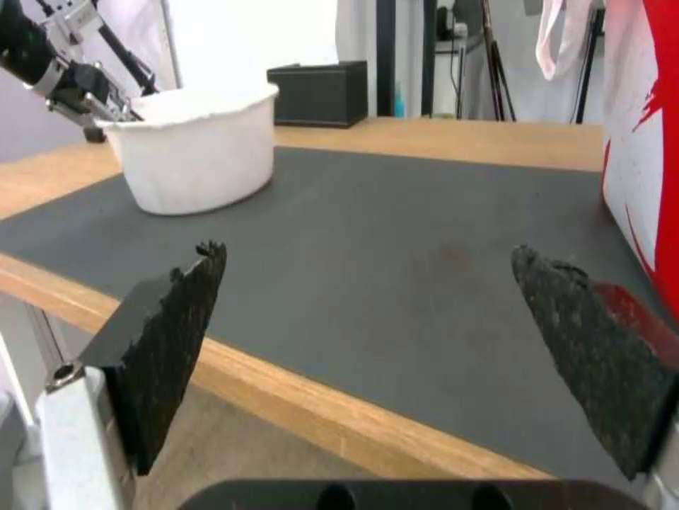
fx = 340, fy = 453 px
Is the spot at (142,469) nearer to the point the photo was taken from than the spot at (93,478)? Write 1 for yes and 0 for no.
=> 0
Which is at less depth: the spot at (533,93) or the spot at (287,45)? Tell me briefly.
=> Should be the spot at (287,45).
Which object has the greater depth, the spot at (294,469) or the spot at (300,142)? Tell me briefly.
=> The spot at (294,469), by depth.
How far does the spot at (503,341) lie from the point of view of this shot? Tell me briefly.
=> Roughly 230 mm.
